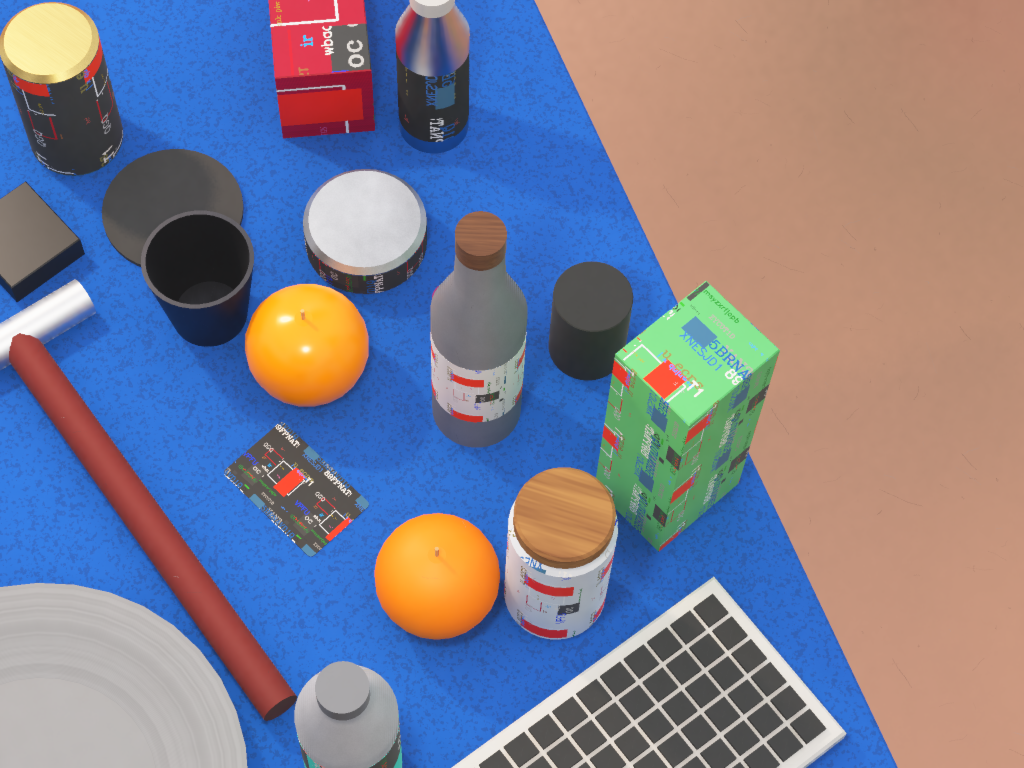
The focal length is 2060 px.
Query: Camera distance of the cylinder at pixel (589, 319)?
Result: around 1.34 metres
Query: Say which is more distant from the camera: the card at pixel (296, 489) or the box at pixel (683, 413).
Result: the card
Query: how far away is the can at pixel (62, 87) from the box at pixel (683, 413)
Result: around 0.49 metres
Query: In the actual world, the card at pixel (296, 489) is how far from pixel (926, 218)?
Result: around 1.20 metres
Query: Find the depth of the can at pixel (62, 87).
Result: around 1.36 metres
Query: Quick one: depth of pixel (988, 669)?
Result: around 2.12 metres
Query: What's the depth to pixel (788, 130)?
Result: around 2.40 metres
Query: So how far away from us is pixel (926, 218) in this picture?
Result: around 2.35 metres
